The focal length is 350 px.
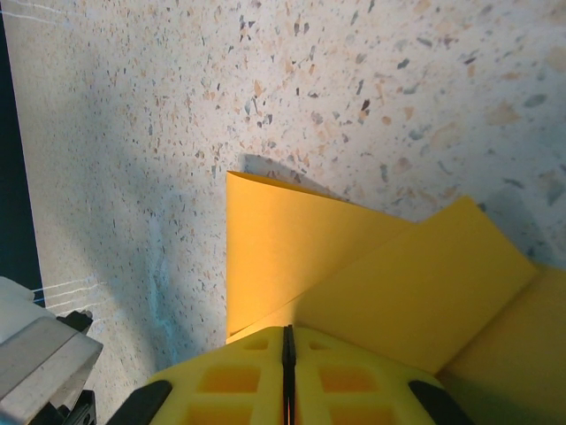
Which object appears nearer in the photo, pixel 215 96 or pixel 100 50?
pixel 215 96

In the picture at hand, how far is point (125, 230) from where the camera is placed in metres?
0.199

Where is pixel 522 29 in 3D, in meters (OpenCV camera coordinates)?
(0.035, -0.028, 0.051)

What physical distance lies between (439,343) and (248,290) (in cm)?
5.8

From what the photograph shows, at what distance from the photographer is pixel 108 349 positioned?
10.73 inches

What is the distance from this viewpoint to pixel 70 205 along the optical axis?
30.3 centimetres

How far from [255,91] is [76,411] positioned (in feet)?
0.553

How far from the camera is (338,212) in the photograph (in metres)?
0.078

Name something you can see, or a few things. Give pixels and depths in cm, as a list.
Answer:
- table (398, 88): 6.6 cm

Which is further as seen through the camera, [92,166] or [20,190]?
[20,190]

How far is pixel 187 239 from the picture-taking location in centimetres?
14.0

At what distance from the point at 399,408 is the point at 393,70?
6.0 cm

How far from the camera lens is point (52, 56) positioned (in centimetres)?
27.5

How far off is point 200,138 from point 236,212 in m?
0.034

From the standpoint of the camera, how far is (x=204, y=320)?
14.0 cm

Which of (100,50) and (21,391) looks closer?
(21,391)

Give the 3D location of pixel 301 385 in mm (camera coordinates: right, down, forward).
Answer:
(3, 30, 61)

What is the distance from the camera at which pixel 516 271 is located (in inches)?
2.12
